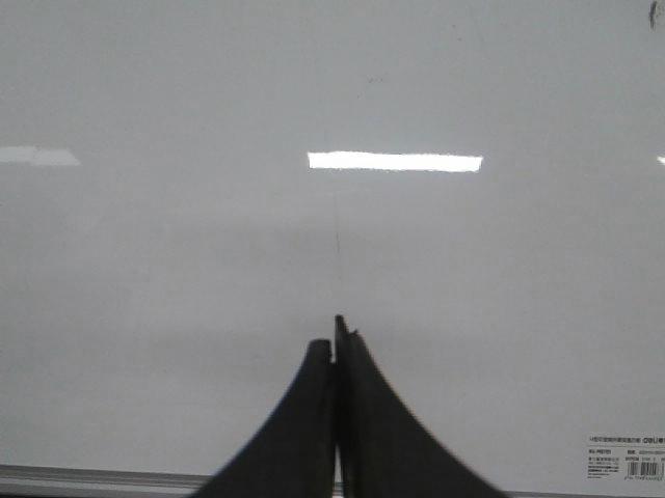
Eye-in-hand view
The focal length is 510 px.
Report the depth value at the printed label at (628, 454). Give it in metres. around 0.312 metres
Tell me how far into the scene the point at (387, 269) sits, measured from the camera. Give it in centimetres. around 30.7 centimetres
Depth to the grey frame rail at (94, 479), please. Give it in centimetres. around 32.8 centimetres
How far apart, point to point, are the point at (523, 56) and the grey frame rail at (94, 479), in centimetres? around 36.6 centimetres
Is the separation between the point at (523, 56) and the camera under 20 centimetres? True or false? false
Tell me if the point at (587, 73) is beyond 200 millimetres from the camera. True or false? true
